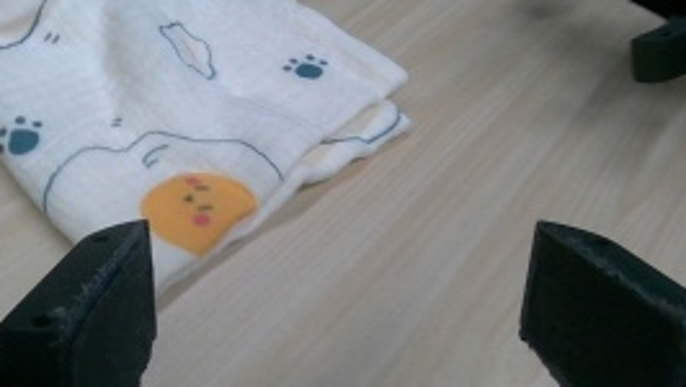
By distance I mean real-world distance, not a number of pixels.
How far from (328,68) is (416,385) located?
0.132 meters

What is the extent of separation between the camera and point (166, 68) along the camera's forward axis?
199 millimetres

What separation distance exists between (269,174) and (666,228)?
172 millimetres

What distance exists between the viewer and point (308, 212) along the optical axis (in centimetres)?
20.0

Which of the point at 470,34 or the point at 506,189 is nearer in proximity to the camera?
the point at 506,189

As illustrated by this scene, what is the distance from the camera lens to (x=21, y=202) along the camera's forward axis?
17.1 centimetres

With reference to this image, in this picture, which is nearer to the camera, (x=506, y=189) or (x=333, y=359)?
(x=333, y=359)

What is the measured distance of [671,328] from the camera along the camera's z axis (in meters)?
0.070

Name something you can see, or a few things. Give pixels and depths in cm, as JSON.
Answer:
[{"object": "cloth", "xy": [158, 78], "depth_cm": 19.6}]

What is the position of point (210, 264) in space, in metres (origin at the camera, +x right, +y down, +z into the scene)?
(-0.043, 0.023, 0.175)

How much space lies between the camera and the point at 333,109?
8.70 inches

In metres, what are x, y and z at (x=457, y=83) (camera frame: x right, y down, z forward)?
(0.054, -0.053, 0.279)

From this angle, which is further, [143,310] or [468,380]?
[468,380]

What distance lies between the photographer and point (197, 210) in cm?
17.5

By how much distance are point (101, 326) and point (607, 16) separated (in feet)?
1.238

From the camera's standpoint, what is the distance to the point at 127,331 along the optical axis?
0.081 m

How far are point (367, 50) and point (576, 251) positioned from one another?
0.567 ft

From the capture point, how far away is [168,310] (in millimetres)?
161
